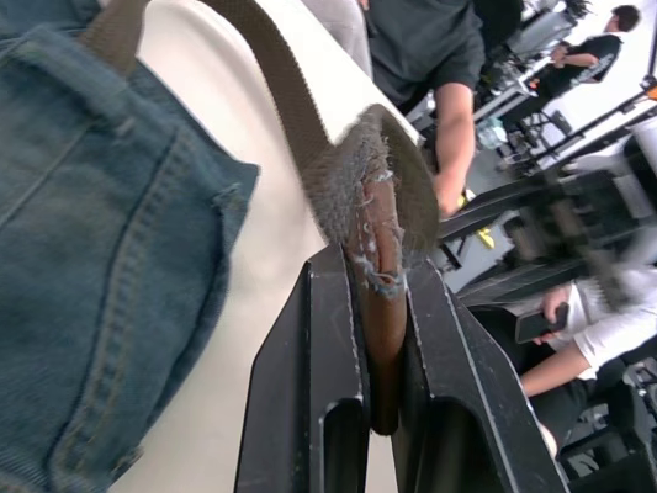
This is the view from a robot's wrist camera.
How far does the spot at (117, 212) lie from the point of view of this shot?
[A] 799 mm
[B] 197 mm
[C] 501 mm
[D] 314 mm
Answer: [B]
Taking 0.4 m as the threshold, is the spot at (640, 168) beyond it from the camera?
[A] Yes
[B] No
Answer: [B]
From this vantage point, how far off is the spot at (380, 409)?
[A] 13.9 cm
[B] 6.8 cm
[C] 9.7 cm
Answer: [B]
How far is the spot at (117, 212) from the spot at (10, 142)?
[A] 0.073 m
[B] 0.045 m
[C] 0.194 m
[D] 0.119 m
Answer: [B]
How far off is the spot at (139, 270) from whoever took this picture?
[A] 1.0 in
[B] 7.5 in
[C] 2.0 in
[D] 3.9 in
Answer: [B]
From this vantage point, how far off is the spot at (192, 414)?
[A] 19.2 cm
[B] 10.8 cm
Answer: [A]
